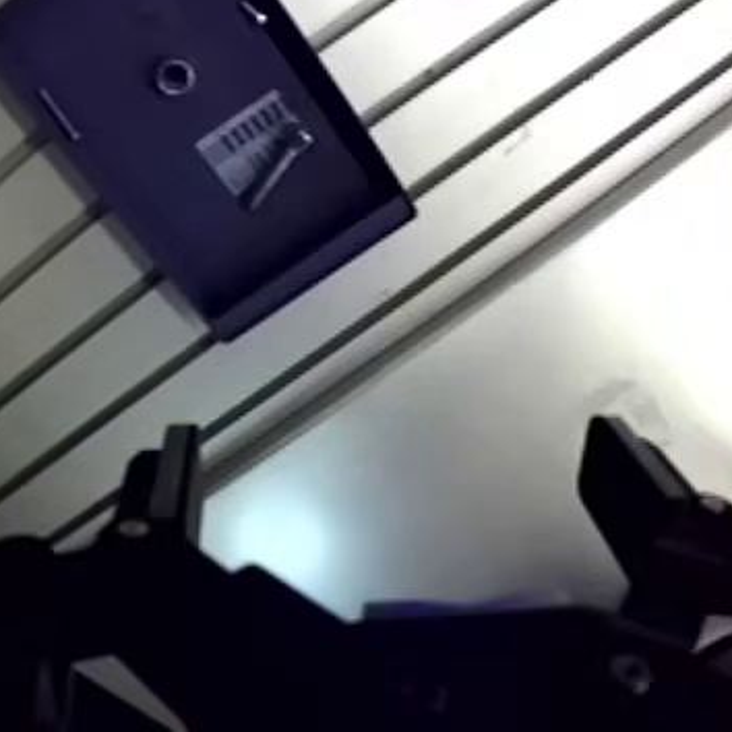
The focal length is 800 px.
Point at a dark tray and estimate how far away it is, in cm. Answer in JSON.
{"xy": [123, 15], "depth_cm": 36.0}
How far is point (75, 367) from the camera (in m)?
0.455
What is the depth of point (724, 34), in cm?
39.7
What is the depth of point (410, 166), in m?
0.420
